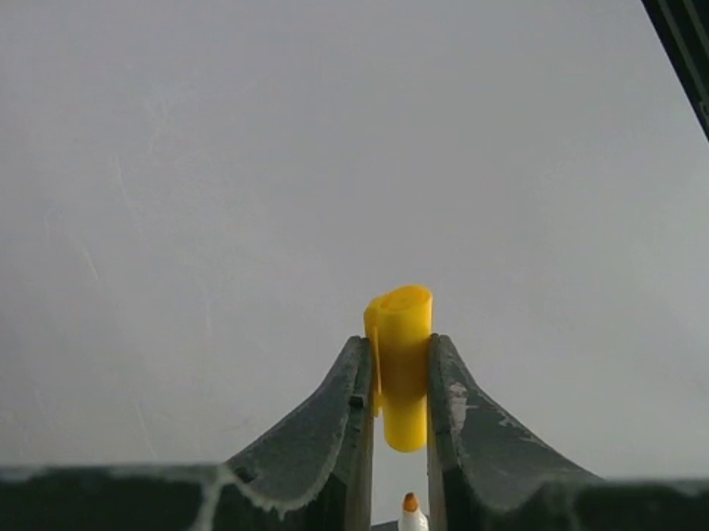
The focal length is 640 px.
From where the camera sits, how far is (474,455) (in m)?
0.079

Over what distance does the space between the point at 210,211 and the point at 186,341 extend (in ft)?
0.525

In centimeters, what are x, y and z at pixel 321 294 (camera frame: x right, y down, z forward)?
(-3.9, 3.5, 79.1)

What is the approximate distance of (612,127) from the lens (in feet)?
2.598

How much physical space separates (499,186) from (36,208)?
563 mm

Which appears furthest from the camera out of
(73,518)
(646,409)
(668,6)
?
(668,6)

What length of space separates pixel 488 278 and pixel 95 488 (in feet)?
2.546

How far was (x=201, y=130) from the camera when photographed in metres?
0.796

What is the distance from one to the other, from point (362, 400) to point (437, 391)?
0.013 meters

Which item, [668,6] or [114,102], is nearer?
[114,102]

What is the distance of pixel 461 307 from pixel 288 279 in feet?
0.709

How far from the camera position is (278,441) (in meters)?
0.088

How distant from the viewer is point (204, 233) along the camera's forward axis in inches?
31.24

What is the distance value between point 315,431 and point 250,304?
71.2cm

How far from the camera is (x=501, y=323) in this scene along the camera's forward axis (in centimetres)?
78.9

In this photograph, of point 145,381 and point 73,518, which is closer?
point 73,518

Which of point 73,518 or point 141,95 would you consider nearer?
point 73,518

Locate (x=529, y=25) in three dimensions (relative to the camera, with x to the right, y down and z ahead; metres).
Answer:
(0.223, -0.305, 0.795)

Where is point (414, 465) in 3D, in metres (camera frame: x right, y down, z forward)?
(0.074, 0.244, 0.773)

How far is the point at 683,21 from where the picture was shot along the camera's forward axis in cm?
250.7

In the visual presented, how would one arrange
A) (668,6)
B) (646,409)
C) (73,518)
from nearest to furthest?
(73,518)
(646,409)
(668,6)

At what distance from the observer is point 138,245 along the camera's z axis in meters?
0.794

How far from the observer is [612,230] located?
790 mm
